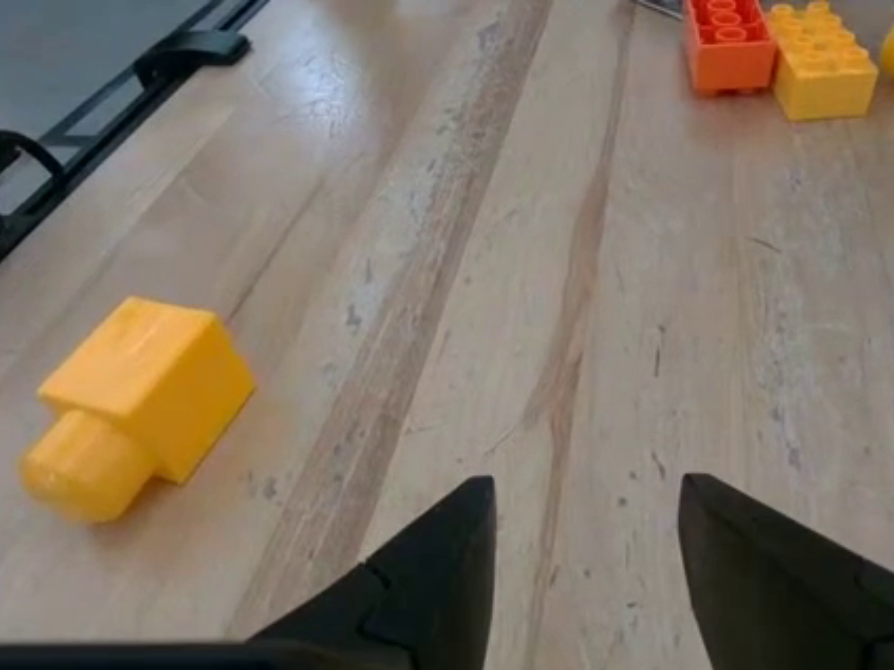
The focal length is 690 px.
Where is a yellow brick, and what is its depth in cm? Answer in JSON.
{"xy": [827, 72], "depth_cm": 27.0}
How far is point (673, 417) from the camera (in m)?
0.19
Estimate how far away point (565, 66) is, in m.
0.34
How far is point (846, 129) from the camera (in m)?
0.28
